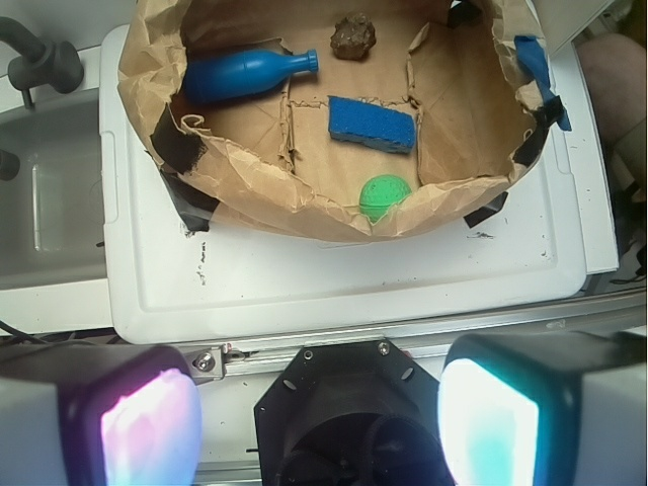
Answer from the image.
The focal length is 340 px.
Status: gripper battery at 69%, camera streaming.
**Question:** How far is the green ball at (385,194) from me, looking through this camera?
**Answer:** 24.0 cm.

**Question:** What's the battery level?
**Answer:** 69%

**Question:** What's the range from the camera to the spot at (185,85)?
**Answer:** 26.3 cm.

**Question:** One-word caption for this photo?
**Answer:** Sorting

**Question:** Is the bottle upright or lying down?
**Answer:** The bottle is lying on its side.

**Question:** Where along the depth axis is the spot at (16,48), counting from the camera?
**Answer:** 25.1 cm.

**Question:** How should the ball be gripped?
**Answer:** Close the fingers gently around its sides so it doesn't roll away.

